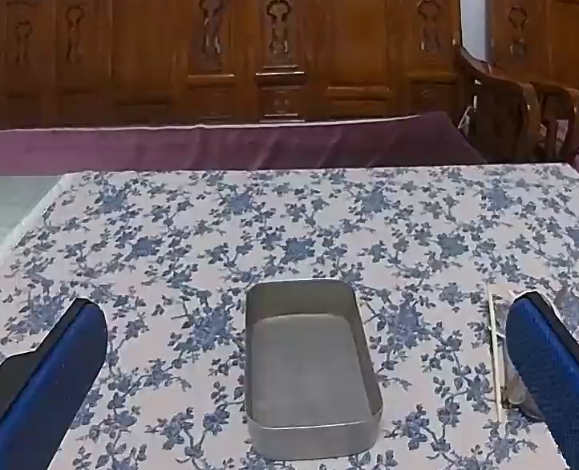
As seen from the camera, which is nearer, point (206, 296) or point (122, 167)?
point (206, 296)

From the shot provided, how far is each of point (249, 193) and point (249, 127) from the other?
2.128 feet

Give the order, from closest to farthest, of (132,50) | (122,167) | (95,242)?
(95,242)
(122,167)
(132,50)

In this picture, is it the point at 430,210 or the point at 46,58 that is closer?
the point at 430,210

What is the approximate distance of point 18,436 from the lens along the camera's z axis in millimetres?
77

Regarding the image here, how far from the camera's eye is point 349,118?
1.530 metres

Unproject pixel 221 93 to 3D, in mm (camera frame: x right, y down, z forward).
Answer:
(-219, -448, 1520)

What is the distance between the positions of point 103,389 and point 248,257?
0.966 ft

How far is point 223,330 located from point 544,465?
389 mm

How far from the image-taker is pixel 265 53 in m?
1.487

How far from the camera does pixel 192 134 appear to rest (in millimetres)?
1444

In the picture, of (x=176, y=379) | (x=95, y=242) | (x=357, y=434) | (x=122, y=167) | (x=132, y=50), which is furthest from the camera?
(x=132, y=50)

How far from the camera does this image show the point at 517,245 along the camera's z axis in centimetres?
71.3

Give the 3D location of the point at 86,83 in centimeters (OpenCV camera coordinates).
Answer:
(-69.8, -49.3, 151.9)

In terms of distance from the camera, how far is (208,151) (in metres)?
1.323

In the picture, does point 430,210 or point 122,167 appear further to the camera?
point 122,167

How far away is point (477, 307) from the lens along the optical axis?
0.601 m

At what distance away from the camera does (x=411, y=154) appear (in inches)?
50.34

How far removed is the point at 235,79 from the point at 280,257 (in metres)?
0.963

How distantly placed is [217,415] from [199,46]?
129.4 centimetres

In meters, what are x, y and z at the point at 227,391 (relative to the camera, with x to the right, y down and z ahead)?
(-0.066, 0.168, 0.504)

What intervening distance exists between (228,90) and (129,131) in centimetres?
34.5

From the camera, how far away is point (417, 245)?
729mm
